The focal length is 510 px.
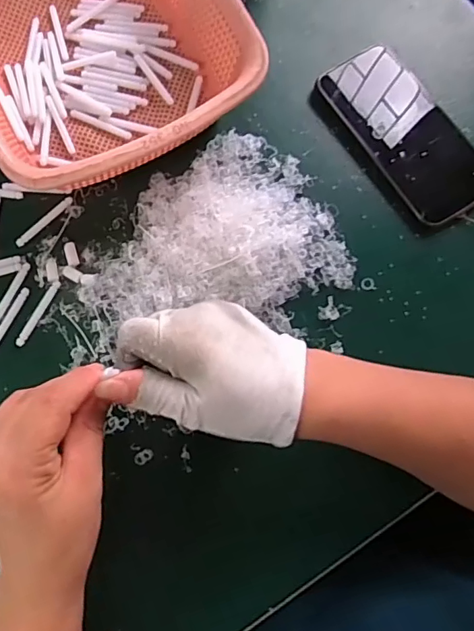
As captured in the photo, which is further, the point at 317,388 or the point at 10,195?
the point at 10,195

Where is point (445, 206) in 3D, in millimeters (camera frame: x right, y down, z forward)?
(161, -89, 432)

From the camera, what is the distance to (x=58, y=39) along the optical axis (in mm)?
419

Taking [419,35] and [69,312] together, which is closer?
[69,312]

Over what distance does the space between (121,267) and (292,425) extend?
6.98 inches

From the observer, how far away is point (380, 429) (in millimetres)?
316

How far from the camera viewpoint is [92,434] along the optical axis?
29.2cm

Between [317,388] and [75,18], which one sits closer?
[317,388]

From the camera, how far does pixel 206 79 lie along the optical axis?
431mm

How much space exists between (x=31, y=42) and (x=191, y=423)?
0.37 metres

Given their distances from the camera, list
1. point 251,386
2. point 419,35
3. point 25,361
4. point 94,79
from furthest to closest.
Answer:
1. point 419,35
2. point 94,79
3. point 25,361
4. point 251,386

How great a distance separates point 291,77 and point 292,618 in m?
0.41

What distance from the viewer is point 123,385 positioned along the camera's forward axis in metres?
0.29

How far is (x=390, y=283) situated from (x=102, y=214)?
0.24 meters

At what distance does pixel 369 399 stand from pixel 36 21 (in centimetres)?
42.2

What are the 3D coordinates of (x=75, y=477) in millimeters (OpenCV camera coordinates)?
(-91, 89, 277)

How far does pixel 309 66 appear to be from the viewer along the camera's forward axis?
0.45 meters

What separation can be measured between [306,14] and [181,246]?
26.2 centimetres

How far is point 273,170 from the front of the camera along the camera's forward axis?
424 mm

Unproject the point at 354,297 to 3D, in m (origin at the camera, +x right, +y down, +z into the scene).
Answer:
(0.088, -0.016, 0.417)

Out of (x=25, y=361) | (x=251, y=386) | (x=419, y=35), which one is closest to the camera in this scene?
(x=251, y=386)

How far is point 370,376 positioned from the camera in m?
0.33

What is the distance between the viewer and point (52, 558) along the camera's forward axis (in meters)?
0.27
